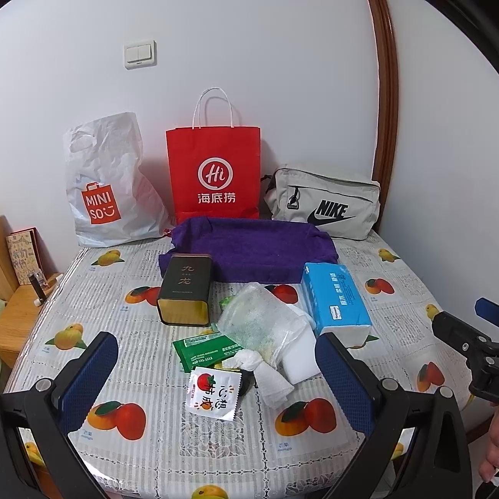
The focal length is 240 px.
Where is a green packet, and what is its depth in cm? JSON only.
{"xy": [205, 351], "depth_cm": 29.8}
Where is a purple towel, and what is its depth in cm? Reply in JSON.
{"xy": [266, 251], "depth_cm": 54.0}
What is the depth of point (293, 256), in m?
0.52
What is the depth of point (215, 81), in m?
0.51
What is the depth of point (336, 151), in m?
0.65
